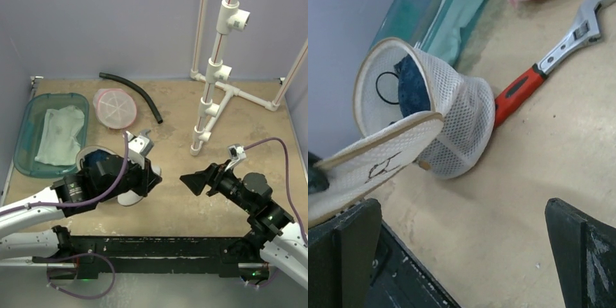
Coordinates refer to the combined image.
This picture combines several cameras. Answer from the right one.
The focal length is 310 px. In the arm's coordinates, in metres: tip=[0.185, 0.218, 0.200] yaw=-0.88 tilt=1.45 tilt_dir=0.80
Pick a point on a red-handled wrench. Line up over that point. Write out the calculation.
Red-handled wrench: at (521, 87)
Spot straight below the gripper: (610, 266)
Error right in the image ≈ -0.055 m
Error up in the image ≈ 0.238 m
Image right, in the arm's axes = (cos(yaw), sin(yaw)) = (cos(-0.88), sin(-0.88)) = (0.637, -0.771)
Image up, in the arm's axes = (-sin(yaw), cos(yaw)) = (0.771, 0.637)
Move = error right * image right + error up * image up = -0.055 * (0.637, -0.771) + 0.238 * (0.771, 0.637) = (0.148, 0.194) m
Target = tip + move = (0.185, 0.218) + (0.148, 0.194) = (0.333, 0.412) m
Length of the move = sqrt(0.148^2 + 0.194^2) = 0.244 m
Lined up before the move (within 0.02 m)? 0.244 >= 0.02, so no
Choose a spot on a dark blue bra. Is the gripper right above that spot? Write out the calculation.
Dark blue bra: at (410, 87)
Spot straight below the gripper: (610, 266)
Error right in the image ≈ -0.158 m
Error up in the image ≈ 0.233 m
Image right, in the arm's axes = (cos(yaw), sin(yaw)) = (cos(-0.88), sin(-0.88)) = (0.637, -0.771)
Image up, in the arm's axes = (-sin(yaw), cos(yaw)) = (0.771, 0.637)
Move = error right * image right + error up * image up = -0.158 * (0.637, -0.771) + 0.233 * (0.771, 0.637) = (0.079, 0.270) m
Target = tip + move = (0.185, 0.218) + (0.079, 0.270) = (0.264, 0.488) m
Length of the move = sqrt(0.079^2 + 0.270^2) = 0.281 m
Lined up (within 0.02 m)? 0.281 >= 0.02, so no
